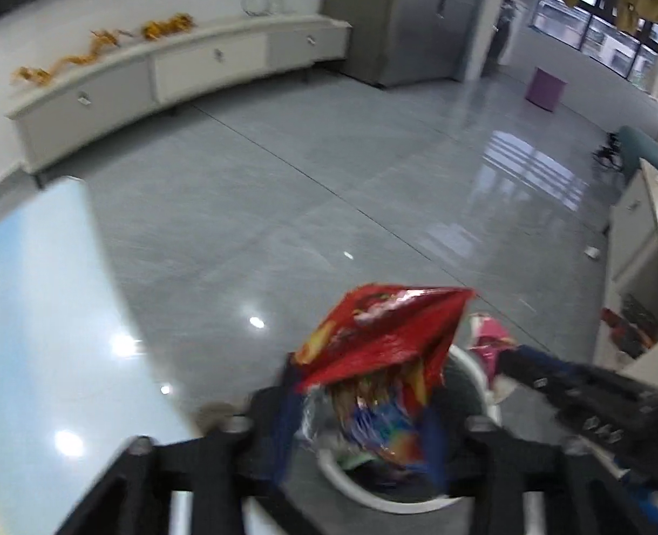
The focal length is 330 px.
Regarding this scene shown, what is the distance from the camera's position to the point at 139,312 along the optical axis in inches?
28.33

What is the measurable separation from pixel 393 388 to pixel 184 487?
0.075 meters

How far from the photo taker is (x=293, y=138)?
1276mm

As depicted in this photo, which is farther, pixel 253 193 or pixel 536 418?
pixel 253 193

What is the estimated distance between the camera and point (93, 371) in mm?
176

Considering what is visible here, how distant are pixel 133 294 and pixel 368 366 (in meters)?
0.825

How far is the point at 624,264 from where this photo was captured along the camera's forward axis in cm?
72.1

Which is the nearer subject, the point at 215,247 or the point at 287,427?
the point at 287,427

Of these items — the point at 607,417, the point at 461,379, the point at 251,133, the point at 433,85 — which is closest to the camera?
the point at 607,417

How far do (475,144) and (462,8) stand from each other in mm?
1229

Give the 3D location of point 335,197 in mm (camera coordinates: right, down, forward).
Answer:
(19, -223, 1049)

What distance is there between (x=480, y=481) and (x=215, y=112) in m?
1.654

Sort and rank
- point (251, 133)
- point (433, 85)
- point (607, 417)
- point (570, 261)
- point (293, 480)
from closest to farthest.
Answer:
point (607, 417), point (293, 480), point (570, 261), point (251, 133), point (433, 85)

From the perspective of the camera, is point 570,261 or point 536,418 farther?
point 570,261

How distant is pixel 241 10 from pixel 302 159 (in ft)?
3.540

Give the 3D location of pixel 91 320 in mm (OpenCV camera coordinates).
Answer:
(-178, 38, 199)

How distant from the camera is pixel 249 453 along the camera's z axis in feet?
0.243

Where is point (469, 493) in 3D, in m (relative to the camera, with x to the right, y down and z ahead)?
(0.035, 0.058, 0.065)

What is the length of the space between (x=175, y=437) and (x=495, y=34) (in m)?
3.465

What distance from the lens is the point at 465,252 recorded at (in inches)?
37.20

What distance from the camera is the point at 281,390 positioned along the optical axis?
9.9cm

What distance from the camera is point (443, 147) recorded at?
137.5 cm

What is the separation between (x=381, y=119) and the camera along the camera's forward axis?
58.41 inches
